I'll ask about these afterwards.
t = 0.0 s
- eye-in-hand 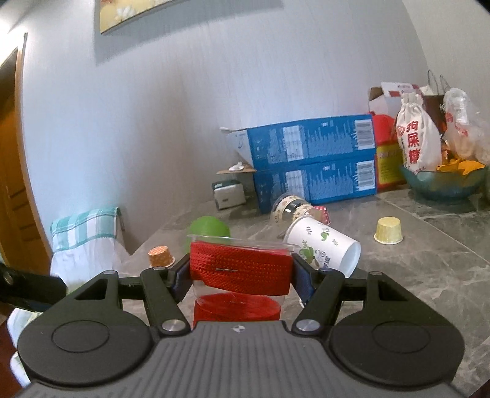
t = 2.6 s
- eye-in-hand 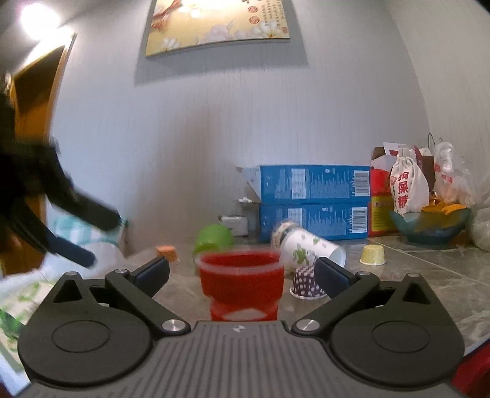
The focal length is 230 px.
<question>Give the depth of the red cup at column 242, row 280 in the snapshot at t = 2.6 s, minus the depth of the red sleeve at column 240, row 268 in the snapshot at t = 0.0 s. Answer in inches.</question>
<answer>1.0</answer>
